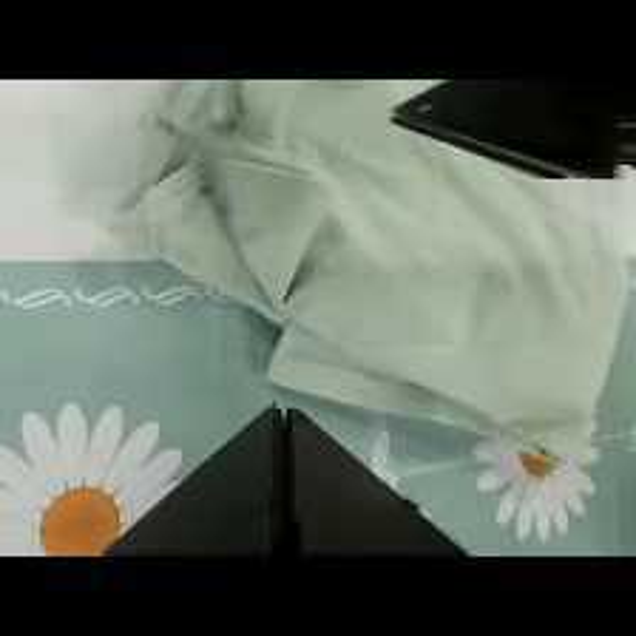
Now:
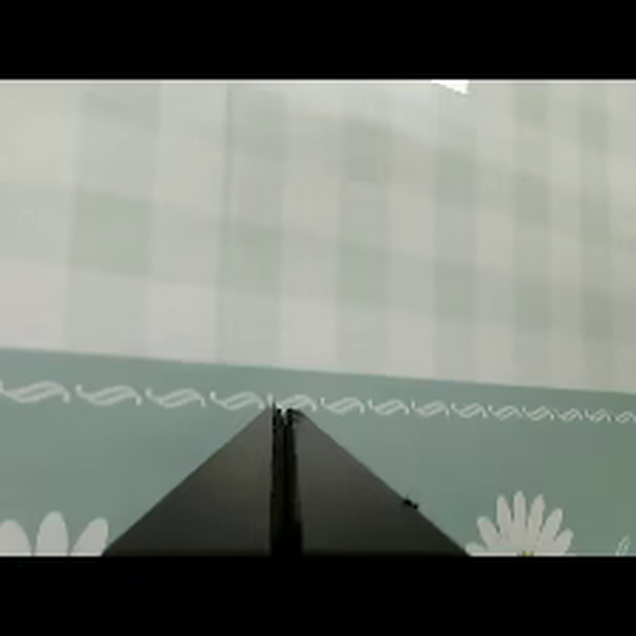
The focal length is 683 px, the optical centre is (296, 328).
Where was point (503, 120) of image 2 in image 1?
out of view
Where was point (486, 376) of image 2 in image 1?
[486, 254]
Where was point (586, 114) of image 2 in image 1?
out of view
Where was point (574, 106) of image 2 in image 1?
out of view
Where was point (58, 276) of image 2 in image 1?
[45, 190]
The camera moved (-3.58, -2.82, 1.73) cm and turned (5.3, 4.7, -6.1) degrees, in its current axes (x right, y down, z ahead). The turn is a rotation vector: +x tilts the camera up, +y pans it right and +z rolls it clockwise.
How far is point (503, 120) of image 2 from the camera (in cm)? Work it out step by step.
Same point in image 1: out of view, so can't triangulate
Depth by eye ≈ 50.5 cm
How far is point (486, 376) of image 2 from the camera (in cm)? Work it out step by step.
Same point in image 1: (486, 254)
Lens distortion: small
Without the rotation = (486, 254) rotated by (-5.3, -4.7, 6.1) degrees = (429, 335)
Parallax in x = 429 - 486 = -57 px
Pixels from centre = 429 - 296 = 133 px
Depth = (focal length · move right - pixels from centre · move ahead) / parallax = (683 · (-3.58) - 133 · 1.73) / (-57) = (-2445.14 - 230.09) / (-57) = -2675.23 / (-57) = 46.9 cm
